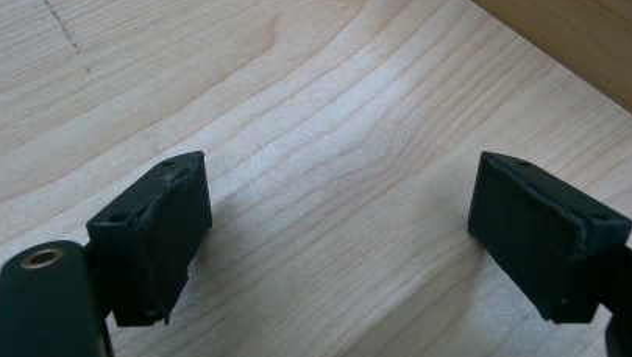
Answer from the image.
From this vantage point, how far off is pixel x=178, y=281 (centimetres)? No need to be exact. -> 7
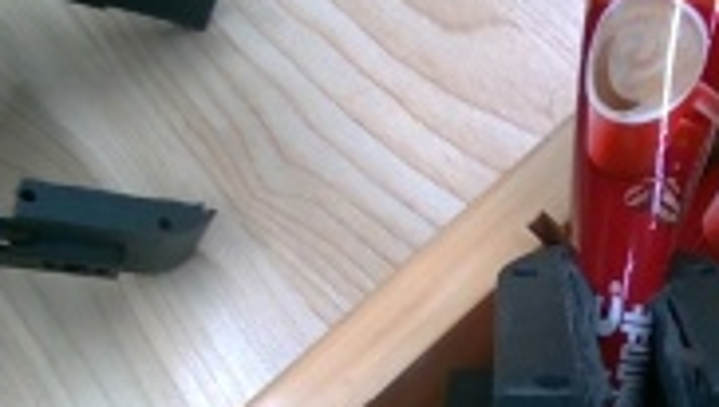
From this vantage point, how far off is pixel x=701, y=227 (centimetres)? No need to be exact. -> 12
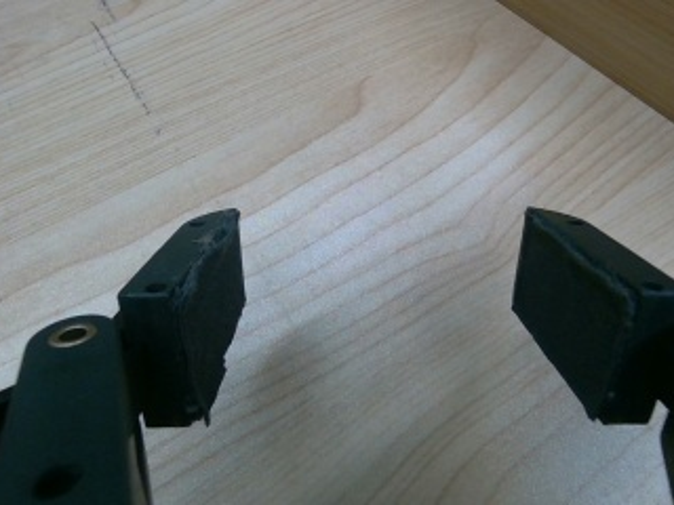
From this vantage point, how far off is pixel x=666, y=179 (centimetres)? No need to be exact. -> 14
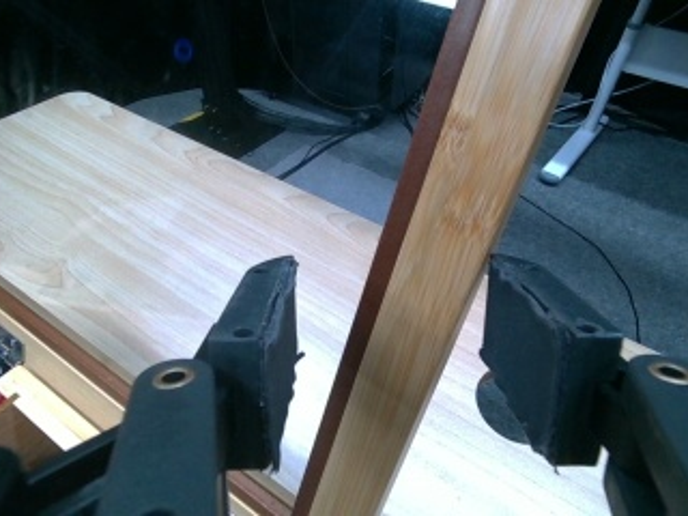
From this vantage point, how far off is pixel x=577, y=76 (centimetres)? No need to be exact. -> 180
